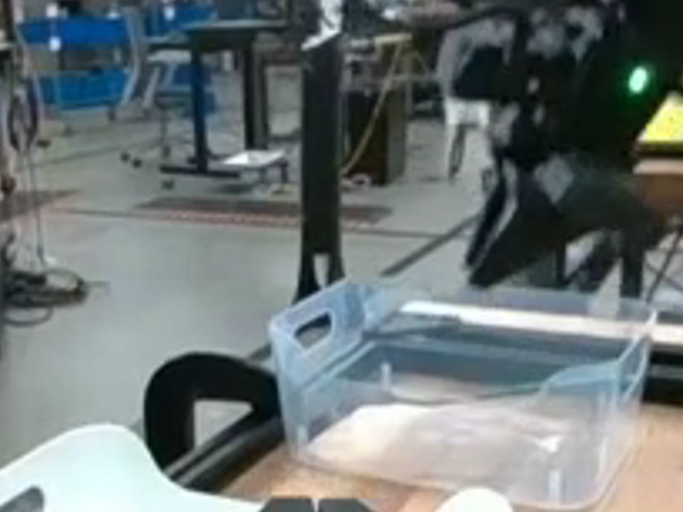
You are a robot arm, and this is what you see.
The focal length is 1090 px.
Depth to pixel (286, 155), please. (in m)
6.17 meters.
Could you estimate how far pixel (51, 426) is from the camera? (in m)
2.97 meters.
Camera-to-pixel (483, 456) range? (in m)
0.58 meters.
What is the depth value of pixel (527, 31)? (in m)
0.54 meters.
